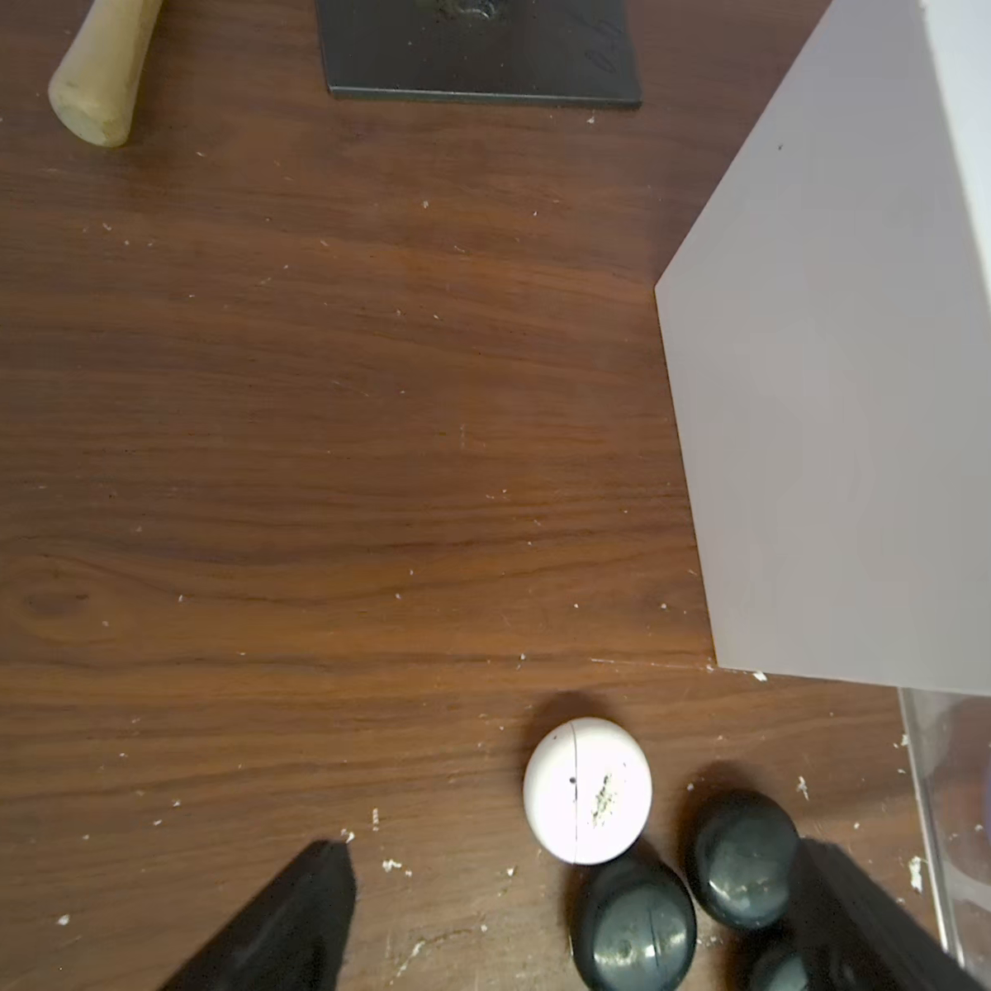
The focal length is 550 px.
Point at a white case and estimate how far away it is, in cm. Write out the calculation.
Position in the image: (586, 790)
Opposite edges: (523, 791), (652, 791)
Size in pixels = 652 - 523 = 129 px
Physical size: about 4.9 cm
Distance from the camera = focal length * physical size / size in pixels = 550 * 4.9 / 129 = 20.9 cm
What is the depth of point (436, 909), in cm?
20.6
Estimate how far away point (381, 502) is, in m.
0.221
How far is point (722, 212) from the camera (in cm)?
20.1
